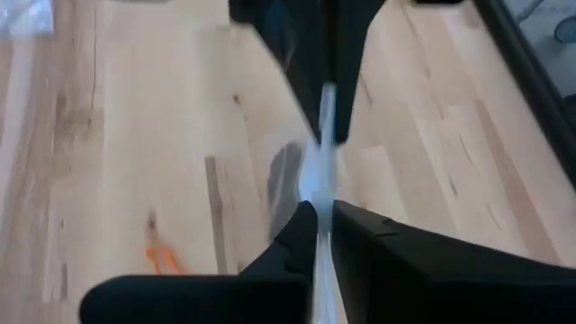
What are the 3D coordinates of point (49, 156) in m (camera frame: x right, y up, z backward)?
(-0.218, 0.007, -0.261)

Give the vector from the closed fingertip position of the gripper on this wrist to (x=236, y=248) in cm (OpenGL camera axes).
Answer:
(-5.6, -5.3, -13.8)

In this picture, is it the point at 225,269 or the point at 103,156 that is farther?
the point at 103,156

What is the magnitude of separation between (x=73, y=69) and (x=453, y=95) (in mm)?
403

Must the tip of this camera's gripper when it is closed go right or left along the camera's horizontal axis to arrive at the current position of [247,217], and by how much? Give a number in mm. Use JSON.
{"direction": "left", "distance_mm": 48}

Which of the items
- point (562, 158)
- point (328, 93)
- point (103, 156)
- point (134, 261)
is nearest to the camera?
point (328, 93)

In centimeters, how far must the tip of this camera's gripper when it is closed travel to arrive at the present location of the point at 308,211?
1.7

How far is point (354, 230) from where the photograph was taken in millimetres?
77

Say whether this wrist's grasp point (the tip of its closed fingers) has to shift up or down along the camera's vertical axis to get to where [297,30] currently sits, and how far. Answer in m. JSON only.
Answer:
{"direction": "up", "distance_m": 0.066}

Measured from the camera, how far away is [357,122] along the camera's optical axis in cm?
30.0

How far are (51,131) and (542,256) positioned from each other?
1.547ft

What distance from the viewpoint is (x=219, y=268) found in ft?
0.79

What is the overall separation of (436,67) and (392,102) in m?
0.08

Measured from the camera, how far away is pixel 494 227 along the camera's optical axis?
0.27 meters

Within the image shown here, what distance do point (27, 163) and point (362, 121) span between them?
31.4cm

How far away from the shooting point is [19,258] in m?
0.23

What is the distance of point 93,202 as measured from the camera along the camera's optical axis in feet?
0.82

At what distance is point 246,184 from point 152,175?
85 millimetres

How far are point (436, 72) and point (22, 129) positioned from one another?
1.401 ft

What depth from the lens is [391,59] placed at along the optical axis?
0.33 metres

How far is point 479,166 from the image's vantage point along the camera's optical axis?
295 mm

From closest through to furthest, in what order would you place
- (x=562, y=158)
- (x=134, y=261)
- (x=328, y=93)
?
(x=328, y=93) → (x=134, y=261) → (x=562, y=158)

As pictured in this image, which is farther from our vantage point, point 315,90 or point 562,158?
point 562,158

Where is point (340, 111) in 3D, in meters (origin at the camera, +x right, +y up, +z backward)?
(0.018, 0.019, -0.106)

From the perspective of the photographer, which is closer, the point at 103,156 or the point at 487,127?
the point at 103,156

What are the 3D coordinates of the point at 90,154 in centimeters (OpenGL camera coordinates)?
(-18.3, 0.9, -26.5)

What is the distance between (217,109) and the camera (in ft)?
0.95
